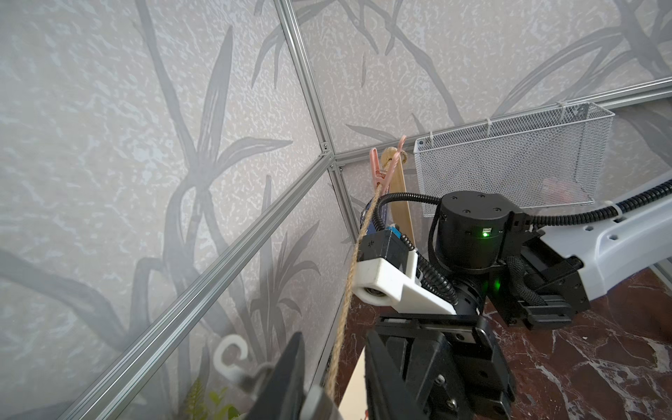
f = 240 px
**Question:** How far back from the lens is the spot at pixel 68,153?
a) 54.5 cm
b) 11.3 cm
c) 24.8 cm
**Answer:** c

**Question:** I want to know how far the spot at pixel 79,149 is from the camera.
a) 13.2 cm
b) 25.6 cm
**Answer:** b

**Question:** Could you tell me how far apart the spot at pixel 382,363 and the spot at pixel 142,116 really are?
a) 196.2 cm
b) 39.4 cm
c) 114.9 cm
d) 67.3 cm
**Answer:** b

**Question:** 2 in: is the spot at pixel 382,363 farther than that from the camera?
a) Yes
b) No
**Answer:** a

